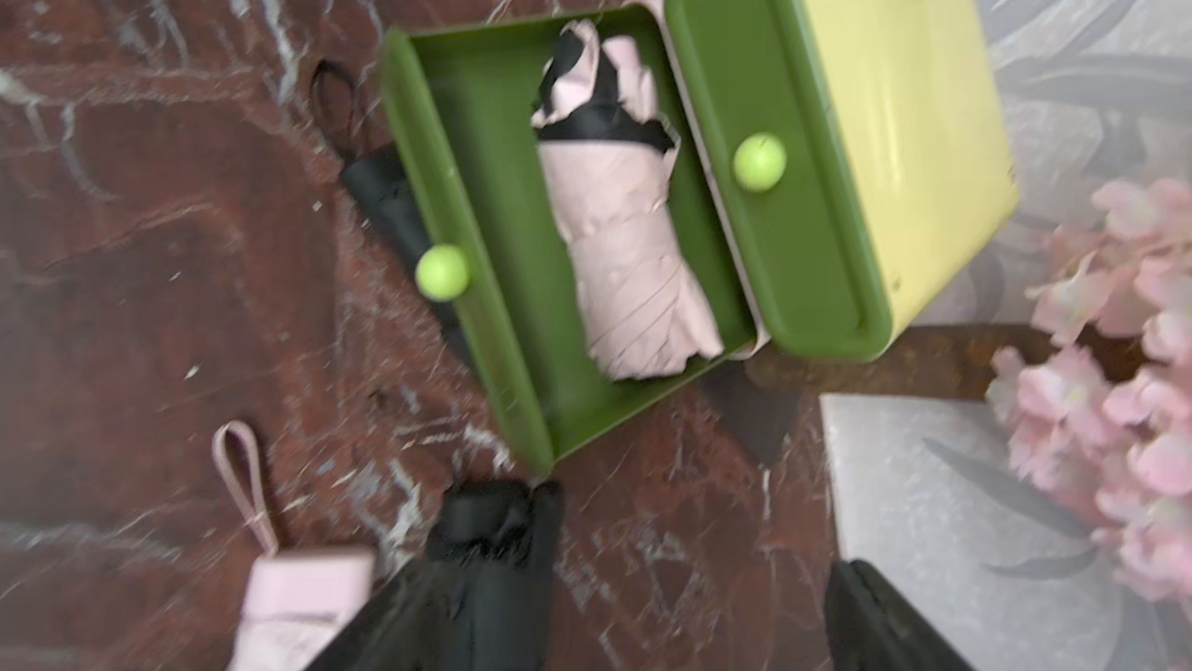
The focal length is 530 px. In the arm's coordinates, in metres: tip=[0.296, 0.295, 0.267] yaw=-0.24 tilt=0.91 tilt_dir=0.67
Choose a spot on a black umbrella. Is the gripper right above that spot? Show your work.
Black umbrella: at (492, 579)
Spot straight below the gripper: (349, 453)
Error right in the picture ≈ 0.069 m
Error up in the picture ≈ -0.062 m
Picture right, in the arm's axes = (cos(yaw), sin(yaw)) = (cos(-0.24), sin(-0.24)) = (0.971, -0.238)
Picture up, in the arm's axes = (-sin(yaw), cos(yaw)) = (0.238, 0.971)
Move = error right × picture right + error up × picture up = 0.069 × (0.971, -0.238) + (-0.062) × (0.238, 0.971) = (0.052, -0.077) m
Target = tip + move = (0.296, 0.295) + (0.052, -0.077) = (0.348, 0.218) m
Length of the move = √(0.052² + (-0.077)²) = 0.093 m
Lined up (within 0.02 m)? 0.093 ≥ 0.02, so no
